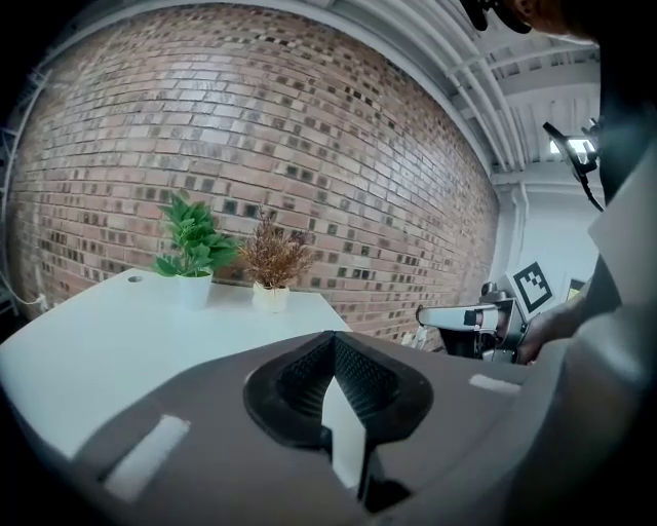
which of the surface at (241,338) and the surface at (336,250) does the camera see from farther away
A. the surface at (336,250)
B. the surface at (241,338)
=> A. the surface at (336,250)
Work out how far the surface at (410,310) is from the camera's viewpoint.
A. 202.1 centimeters
B. 50.2 centimeters
C. 100.7 centimeters
D. 25.0 centimeters
=> C. 100.7 centimeters
is the surface at (261,258) more distant from the lens than the surface at (388,329)
A. No
B. Yes
=> A. No
Is the surface at (334,161) more remote from the camera than the surface at (204,312)?
A. Yes
B. No
=> A. Yes
